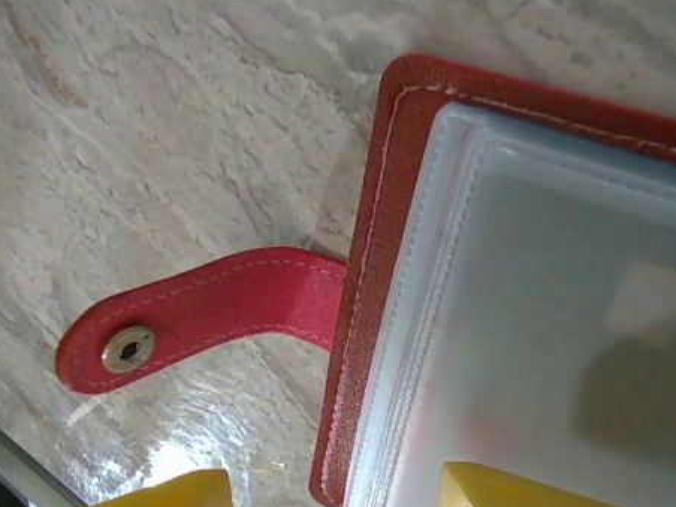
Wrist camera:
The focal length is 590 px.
The point at x=5, y=60 lies at roughly 14.8 centimetres from the camera.
The segment joining the point at x=5, y=60 and the point at x=20, y=382 has a length of 12.5 centimetres.
Between the point at x=20, y=382 and the point at x=117, y=504, the greater distance from the camera belongs to the point at x=20, y=382.
The camera is separated from the point at x=50, y=415 by 21.4 centimetres.
The estimated depth of the point at x=45, y=311 from the camera is 18.6 centimetres.
Between the point at x=506, y=183 and the point at x=320, y=160, the one lying at greater depth is the point at x=320, y=160.
